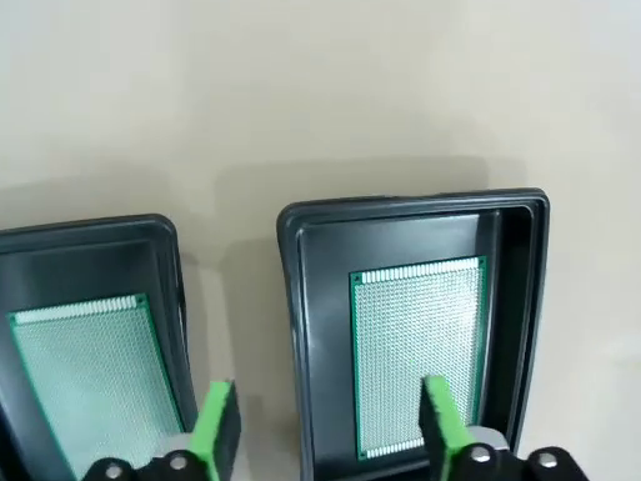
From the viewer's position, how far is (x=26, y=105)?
17.3 centimetres

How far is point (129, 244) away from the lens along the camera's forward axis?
0.640 ft

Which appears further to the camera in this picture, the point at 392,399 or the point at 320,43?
the point at 392,399

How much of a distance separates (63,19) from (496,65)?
223 mm

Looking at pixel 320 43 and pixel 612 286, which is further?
pixel 612 286

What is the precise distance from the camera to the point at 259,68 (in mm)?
195

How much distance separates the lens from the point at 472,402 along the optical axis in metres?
0.26

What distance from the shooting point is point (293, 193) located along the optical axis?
0.696 feet

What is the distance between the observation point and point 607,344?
0.29 m

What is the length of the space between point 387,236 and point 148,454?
18.2cm

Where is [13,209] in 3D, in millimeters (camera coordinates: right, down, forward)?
(-149, -16, 182)

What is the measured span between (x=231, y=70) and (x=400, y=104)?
0.08 m

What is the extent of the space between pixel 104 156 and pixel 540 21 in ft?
0.81

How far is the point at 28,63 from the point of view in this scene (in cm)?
16.8

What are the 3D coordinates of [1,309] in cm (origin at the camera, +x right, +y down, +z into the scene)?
(-16.2, 3.3, 18.6)

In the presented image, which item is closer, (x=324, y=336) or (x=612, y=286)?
(x=324, y=336)

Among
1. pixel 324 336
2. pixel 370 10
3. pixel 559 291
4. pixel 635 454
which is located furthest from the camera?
pixel 635 454

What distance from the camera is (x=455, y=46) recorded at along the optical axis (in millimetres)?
214

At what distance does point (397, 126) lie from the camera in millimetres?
217

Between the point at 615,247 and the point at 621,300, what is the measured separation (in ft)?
0.15

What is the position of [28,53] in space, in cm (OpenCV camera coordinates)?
(-13.8, -8.9, 16.7)

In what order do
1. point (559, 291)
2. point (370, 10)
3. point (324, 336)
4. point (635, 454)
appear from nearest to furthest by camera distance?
1. point (370, 10)
2. point (324, 336)
3. point (559, 291)
4. point (635, 454)

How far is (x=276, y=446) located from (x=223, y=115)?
0.602ft
